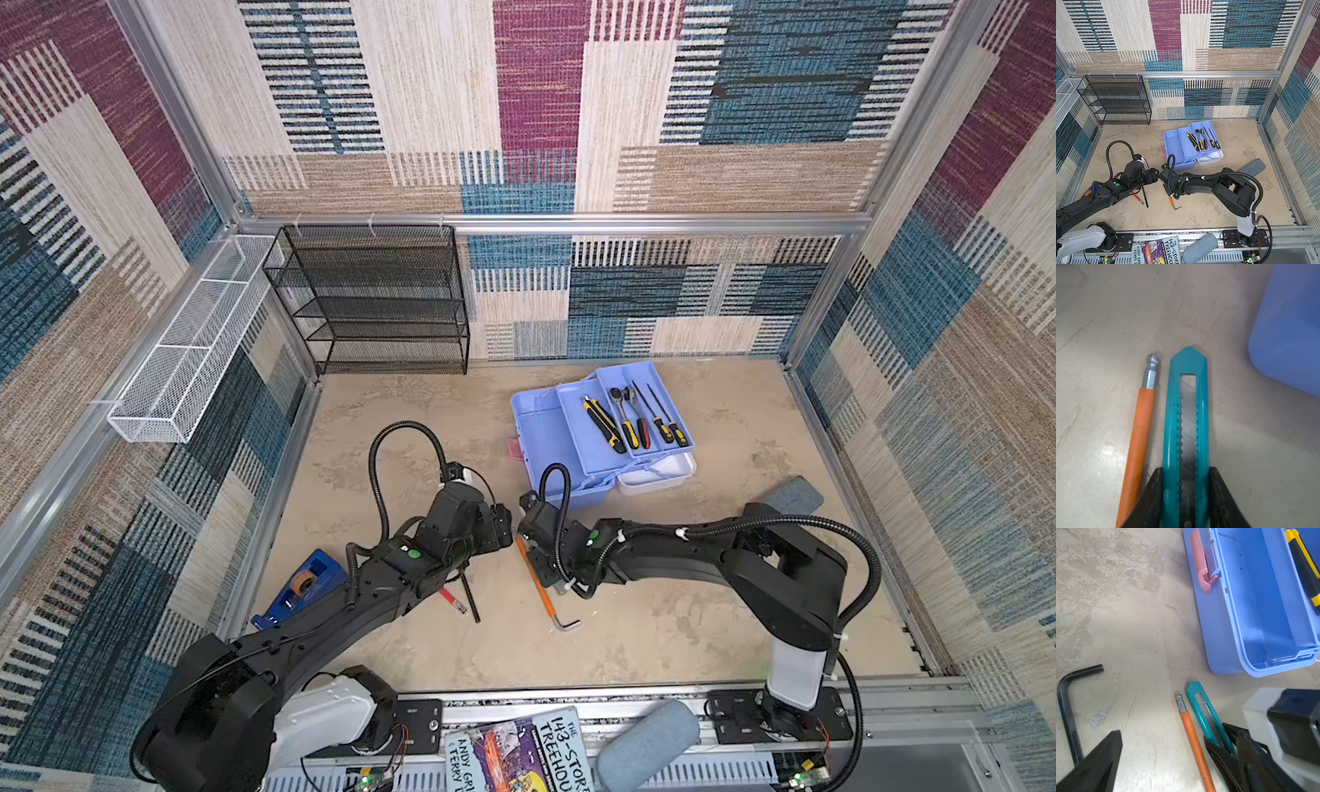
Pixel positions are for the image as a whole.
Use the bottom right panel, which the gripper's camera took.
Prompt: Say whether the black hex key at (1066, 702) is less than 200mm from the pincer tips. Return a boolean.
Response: true

